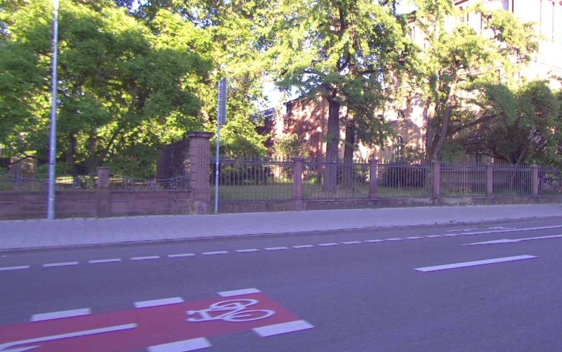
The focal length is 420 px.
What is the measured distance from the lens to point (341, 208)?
1624cm

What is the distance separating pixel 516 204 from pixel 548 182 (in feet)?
29.4

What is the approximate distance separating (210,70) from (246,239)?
806cm

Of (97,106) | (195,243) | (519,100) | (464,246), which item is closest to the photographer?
(464,246)

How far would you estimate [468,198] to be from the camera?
20.6 metres

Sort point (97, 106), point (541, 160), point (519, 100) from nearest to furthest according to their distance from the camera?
point (97, 106)
point (519, 100)
point (541, 160)

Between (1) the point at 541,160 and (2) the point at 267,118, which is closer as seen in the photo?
(1) the point at 541,160

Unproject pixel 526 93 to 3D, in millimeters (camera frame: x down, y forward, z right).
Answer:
(-4311, 22209, 13346)

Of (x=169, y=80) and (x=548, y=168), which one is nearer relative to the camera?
(x=169, y=80)

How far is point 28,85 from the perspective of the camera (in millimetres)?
12374

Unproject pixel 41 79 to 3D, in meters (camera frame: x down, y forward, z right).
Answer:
(-2.74, 12.75, -7.02)

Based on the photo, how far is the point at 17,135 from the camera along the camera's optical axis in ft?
50.3

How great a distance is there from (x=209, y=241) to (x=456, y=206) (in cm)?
1255

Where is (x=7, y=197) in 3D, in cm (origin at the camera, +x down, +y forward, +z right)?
(59, 1266, -790)

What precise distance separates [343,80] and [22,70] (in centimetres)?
1129

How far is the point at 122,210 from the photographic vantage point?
45.7ft

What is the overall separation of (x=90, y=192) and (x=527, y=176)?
2375 centimetres

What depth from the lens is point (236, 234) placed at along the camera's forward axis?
10.8m

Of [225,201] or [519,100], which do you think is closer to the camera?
[225,201]

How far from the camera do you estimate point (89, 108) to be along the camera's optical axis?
44.1 feet

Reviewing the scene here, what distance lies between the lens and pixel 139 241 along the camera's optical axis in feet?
31.9

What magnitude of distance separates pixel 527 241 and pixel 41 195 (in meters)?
13.4

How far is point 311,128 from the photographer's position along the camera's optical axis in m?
46.7
